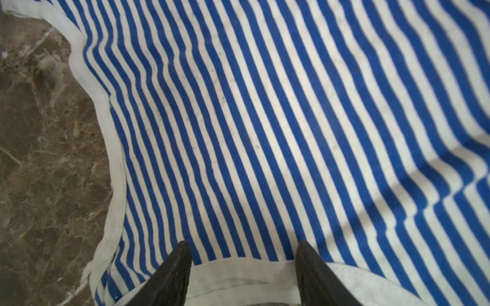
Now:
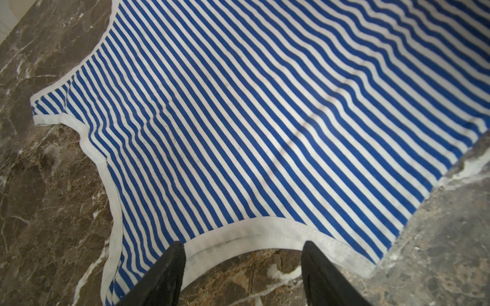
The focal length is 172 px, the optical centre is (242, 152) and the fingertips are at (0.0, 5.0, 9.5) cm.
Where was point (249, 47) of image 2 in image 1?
out of view
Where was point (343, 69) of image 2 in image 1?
out of view
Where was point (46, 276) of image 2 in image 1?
[45, 240]
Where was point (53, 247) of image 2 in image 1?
[54, 208]
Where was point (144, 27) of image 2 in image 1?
out of view
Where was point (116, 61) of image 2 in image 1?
out of view
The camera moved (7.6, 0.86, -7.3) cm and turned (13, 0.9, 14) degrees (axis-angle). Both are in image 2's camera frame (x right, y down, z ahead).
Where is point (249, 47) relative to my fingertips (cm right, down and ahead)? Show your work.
Match in image 1: out of view, so can't triangulate
Estimated depth ≈ 17.5 cm
Right of the camera ≈ 0.6 cm
Down from the camera ≈ -10.1 cm
From the fingertips = (right, down, depth) − fingertips = (0.6, -10.1, 17.5) − (0.0, 5.0, 9.5) = (0.6, -15.1, 8.0) cm
If I closed now, would that point be between the fingertips? no
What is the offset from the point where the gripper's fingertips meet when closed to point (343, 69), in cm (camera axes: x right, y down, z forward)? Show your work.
Match in image 1: out of view, so can't triangulate
Estimated depth ≈ 14.9 cm
Right of the camera ≈ 8.7 cm
Down from the camera ≈ -6.8 cm
From the fingertips = (right, down, depth) − fingertips = (8.7, -6.8, 14.9) − (0.0, 5.0, 9.5) = (8.7, -11.8, 5.4) cm
If I closed now, would that point be between the fingertips? no
